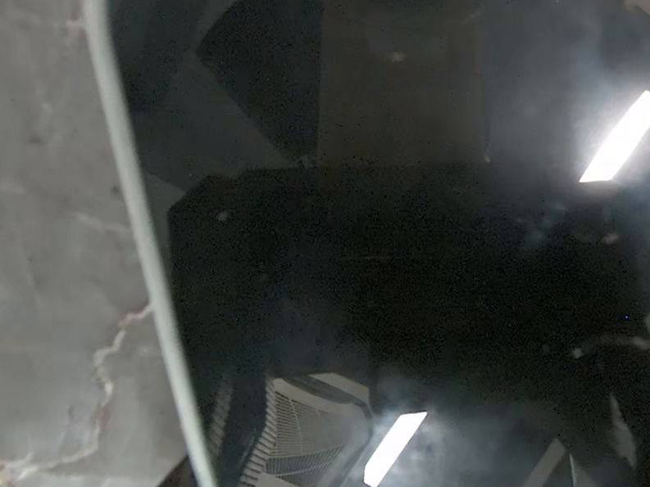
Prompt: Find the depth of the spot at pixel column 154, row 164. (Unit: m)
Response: around 0.083 metres

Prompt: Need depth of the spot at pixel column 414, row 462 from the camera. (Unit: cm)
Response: around 9.4 centimetres

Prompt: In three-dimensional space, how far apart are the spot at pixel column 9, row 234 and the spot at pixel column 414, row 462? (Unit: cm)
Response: around 6.9 centimetres

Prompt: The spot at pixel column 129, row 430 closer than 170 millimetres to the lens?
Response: yes

